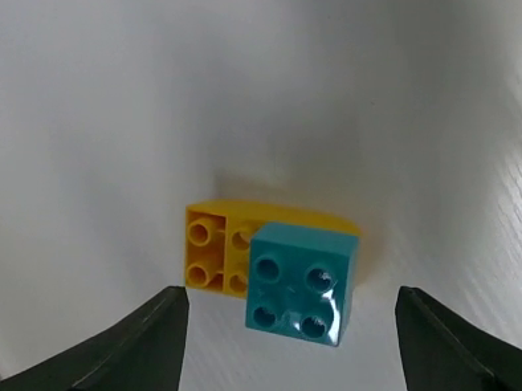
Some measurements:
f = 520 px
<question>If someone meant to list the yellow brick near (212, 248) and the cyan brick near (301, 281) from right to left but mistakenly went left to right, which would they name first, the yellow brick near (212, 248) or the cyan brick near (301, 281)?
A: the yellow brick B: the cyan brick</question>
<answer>A</answer>
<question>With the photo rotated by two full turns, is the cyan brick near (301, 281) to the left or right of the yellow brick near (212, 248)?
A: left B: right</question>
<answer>B</answer>
